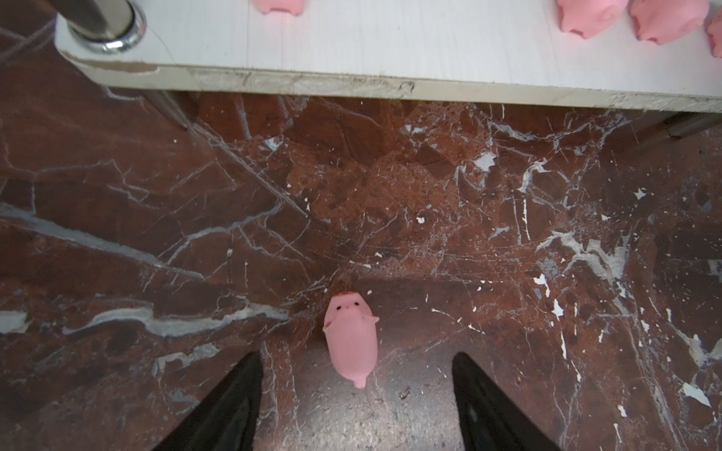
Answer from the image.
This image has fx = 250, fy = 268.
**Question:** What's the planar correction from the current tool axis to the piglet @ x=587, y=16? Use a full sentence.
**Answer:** Along its own axes, the gripper should go toward the piglet @ x=587, y=16 by 14.0 cm to the right and 12.4 cm up.

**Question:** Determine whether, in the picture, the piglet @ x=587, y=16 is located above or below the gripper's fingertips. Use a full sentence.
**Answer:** In the picture, the piglet @ x=587, y=16 is above the gripper's fingertips.

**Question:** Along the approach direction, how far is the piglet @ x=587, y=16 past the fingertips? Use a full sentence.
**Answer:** Only counting the approach direction, the piglet @ x=587, y=16 is forward of the fingertip plane by 12.6 cm.

